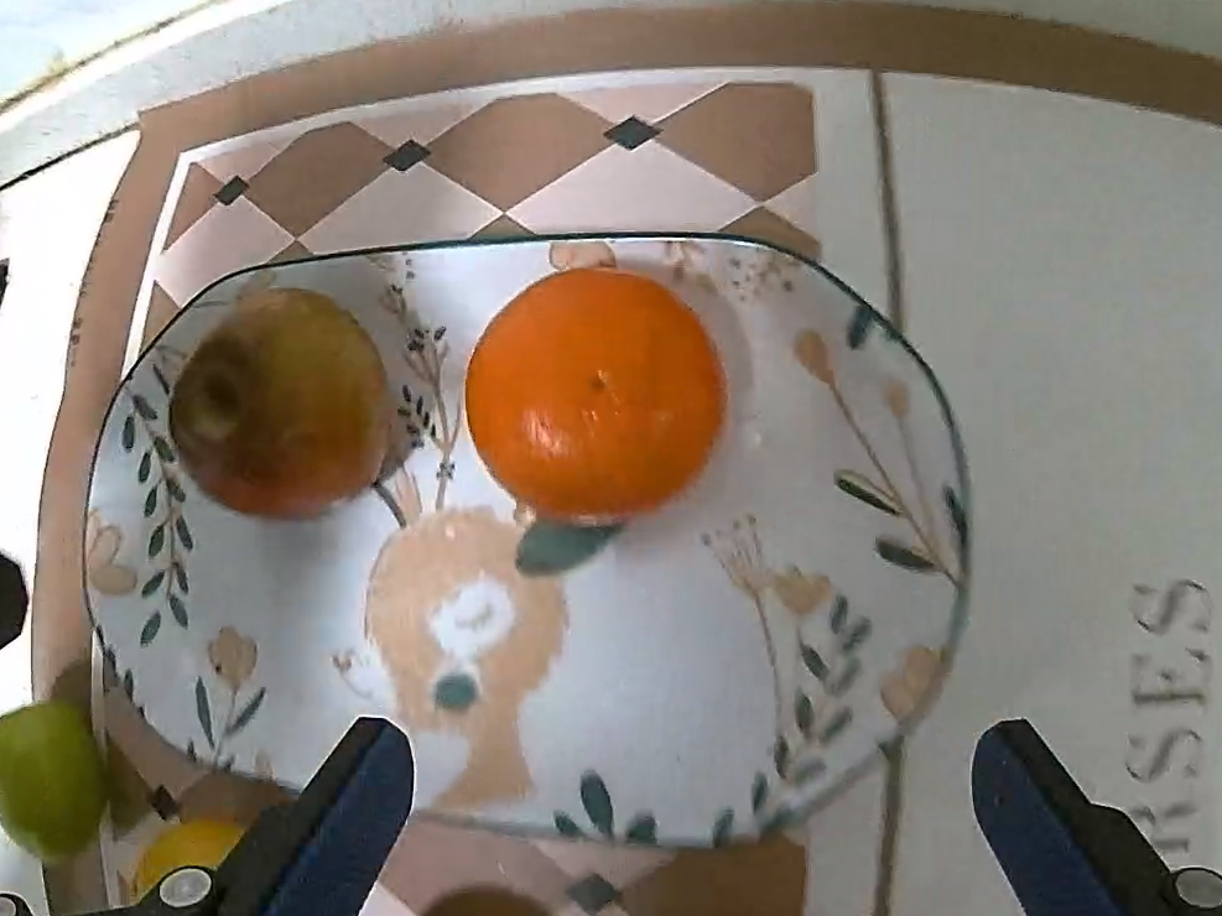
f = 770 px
> If this photo were rotated 180 degrees, which side would the brownish apple be on, left or right?
Right.
> Dragging the mouse pointer from the orange at <597, 393> to the brownish apple in this image, which way would it move, left or right?
Left.
> Which vertical edge of the picture, left or right, is nearest to the floral plate at <820, 644>?
Right.
> Would pulling the floral plate at <820, 644> to the right bring it closer to the centre of the photo?
No.
